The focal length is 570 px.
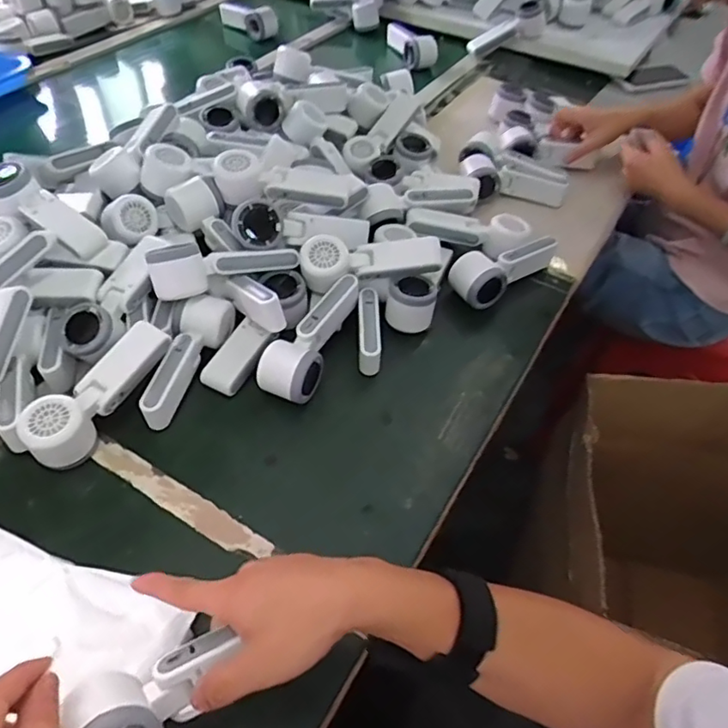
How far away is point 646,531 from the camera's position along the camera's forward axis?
4.025ft

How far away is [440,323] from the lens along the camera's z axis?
0.711 m

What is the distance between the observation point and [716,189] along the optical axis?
810mm

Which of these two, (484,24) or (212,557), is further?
(484,24)

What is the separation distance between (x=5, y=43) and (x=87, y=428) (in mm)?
989

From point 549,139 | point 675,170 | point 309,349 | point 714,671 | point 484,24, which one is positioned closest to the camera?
point 714,671

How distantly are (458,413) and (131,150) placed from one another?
545 millimetres

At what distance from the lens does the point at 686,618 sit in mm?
1324

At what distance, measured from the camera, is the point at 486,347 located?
2.296ft

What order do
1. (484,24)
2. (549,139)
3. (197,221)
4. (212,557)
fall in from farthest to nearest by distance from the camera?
(484,24) > (549,139) > (197,221) > (212,557)

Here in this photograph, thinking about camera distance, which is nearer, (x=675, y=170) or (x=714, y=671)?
(x=714, y=671)

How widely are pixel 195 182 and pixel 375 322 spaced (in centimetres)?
28.6

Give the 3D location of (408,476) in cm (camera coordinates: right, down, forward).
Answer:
(4.5, 11.5, 57.8)

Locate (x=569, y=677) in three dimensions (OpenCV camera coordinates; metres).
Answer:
(0.129, 0.197, 0.355)

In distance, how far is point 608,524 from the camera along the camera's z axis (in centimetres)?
125.9

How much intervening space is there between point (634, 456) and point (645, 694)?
77.2cm

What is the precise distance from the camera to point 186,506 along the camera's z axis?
0.537 m

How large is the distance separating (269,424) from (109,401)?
0.160 m

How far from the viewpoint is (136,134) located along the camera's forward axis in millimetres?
765

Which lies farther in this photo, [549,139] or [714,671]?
[549,139]

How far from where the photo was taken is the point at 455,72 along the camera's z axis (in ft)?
3.952

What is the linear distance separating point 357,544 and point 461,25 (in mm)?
1194

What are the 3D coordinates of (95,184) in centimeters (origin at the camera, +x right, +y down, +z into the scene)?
(-35.8, -24.0, 75.4)
